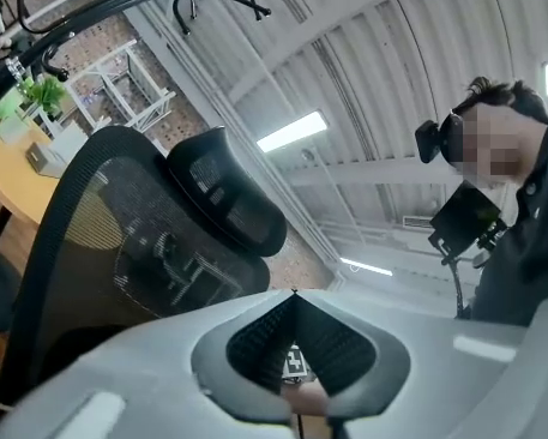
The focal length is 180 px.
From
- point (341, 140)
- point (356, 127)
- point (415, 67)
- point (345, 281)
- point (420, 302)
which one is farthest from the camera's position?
point (345, 281)

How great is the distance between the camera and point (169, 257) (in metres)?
0.304

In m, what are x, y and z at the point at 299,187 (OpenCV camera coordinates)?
(0.466, -0.587, 3.295)

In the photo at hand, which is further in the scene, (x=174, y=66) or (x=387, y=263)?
(x=387, y=263)

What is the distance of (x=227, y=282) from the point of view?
42.3cm

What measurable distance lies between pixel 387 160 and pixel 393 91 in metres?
0.844

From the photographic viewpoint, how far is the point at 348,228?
333.5 cm

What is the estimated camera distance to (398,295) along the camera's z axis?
3.290 metres

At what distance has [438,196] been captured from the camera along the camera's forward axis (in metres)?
1.713

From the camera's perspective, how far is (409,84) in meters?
1.084

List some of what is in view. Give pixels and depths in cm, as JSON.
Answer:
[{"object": "chair", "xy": [130, 246], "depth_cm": 24.8}]

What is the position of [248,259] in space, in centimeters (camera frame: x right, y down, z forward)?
(-6.5, 10.4, 46.5)

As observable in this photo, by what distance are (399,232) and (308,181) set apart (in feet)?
5.247

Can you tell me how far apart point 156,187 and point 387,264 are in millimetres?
4345

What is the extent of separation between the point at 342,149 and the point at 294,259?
2.565m

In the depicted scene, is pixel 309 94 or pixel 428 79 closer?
pixel 428 79

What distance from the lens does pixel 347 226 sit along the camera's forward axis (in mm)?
3293

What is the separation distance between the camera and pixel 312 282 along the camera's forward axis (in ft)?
14.222
